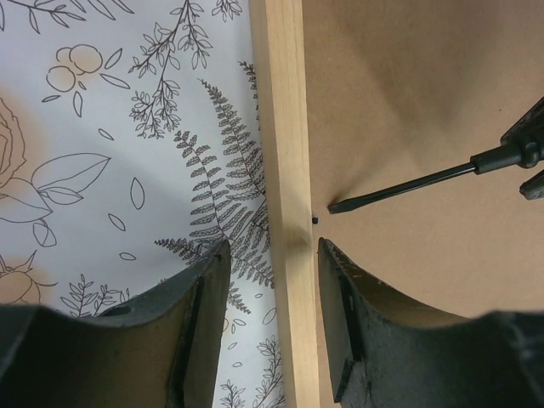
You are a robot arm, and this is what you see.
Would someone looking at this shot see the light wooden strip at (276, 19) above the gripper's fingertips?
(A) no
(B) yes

B

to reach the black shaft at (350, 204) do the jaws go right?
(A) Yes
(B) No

A

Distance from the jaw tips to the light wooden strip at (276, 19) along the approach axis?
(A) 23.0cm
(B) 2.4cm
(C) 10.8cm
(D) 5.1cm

D

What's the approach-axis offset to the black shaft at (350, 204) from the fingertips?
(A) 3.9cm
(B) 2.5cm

B

